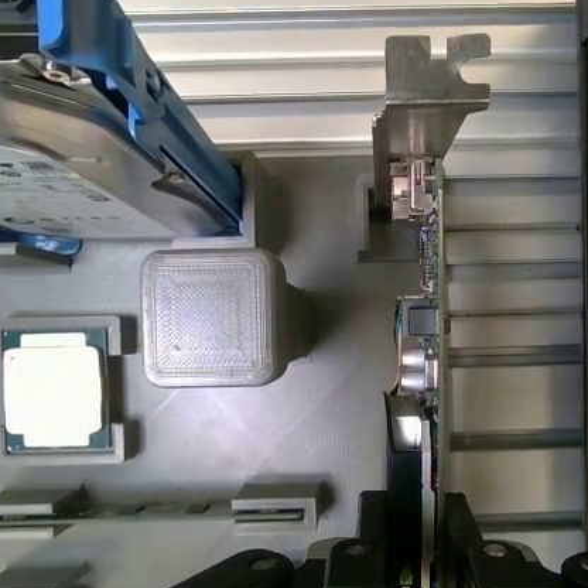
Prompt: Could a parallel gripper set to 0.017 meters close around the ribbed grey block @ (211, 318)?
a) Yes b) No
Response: b

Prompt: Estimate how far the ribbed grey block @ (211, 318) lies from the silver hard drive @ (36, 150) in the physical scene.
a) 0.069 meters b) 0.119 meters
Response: a

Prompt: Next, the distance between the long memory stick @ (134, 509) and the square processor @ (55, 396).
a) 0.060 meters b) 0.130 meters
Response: a

